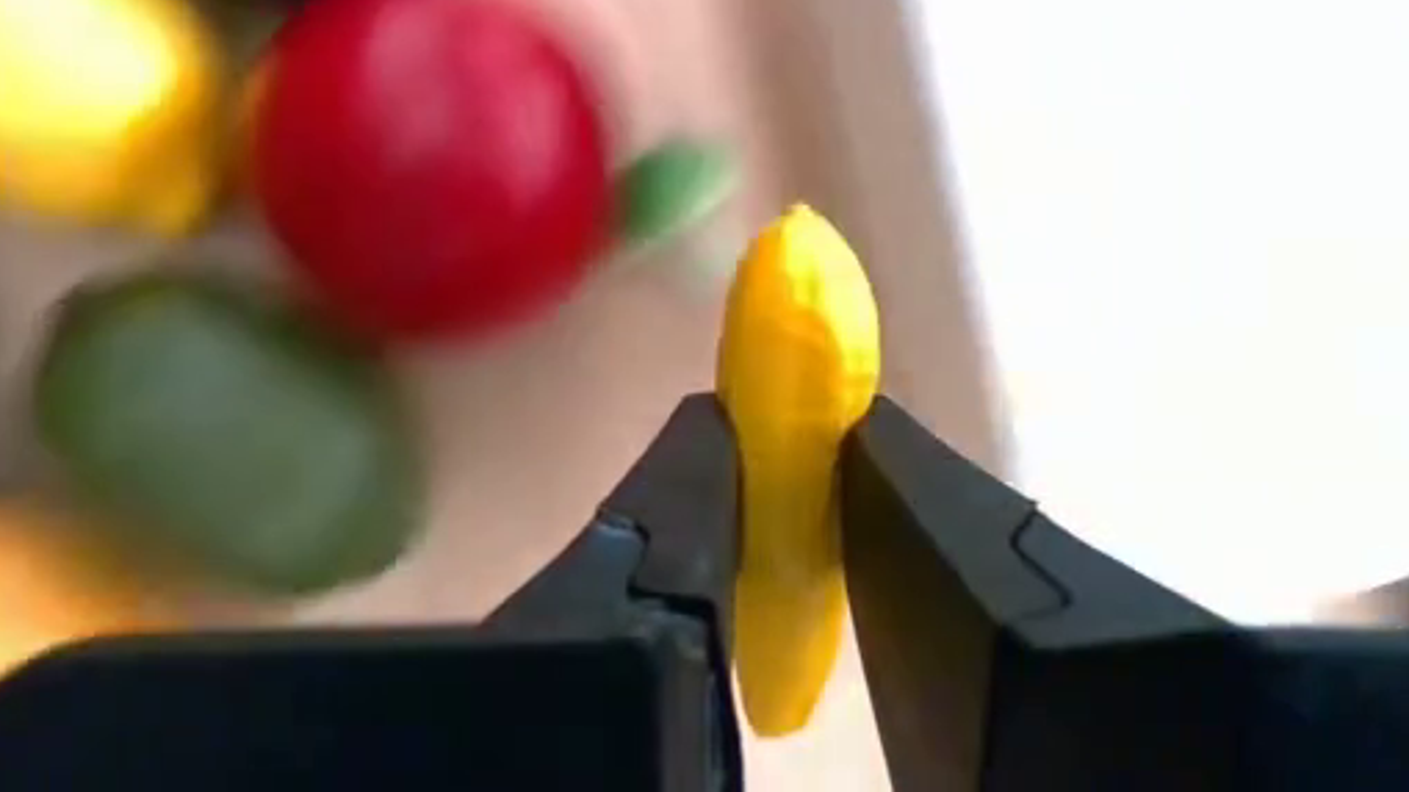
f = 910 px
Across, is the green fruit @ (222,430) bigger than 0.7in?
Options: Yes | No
Yes
